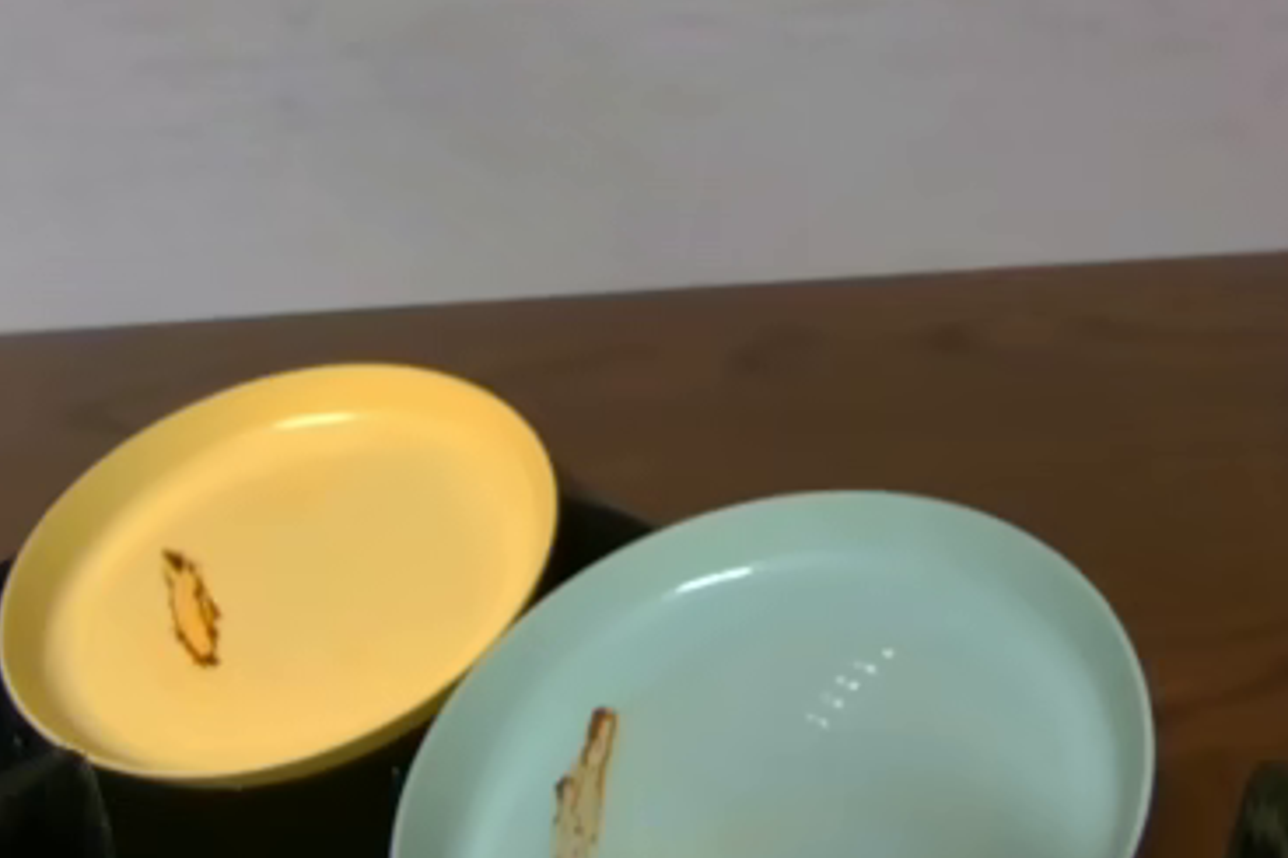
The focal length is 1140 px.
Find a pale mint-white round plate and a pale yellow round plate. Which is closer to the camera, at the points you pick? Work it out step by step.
Pale mint-white round plate: pixel (775, 803), depth ≈ 29.8 cm
Pale yellow round plate: pixel (278, 572), depth ≈ 39.1 cm
Depths: 29.8 < 39.1
Closer: pale mint-white round plate
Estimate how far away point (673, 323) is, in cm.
57.7
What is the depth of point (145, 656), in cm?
36.2
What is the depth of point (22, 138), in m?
0.572
